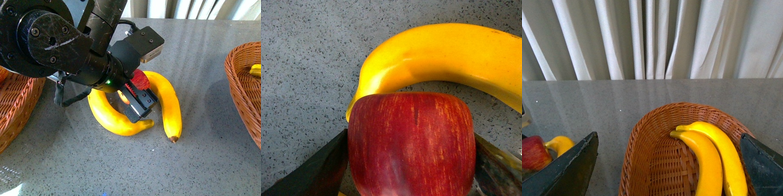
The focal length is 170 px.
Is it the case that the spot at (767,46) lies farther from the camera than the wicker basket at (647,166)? yes
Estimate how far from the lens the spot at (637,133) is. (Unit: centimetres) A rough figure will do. approximately 34cm
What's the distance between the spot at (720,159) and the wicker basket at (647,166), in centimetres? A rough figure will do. approximately 14cm
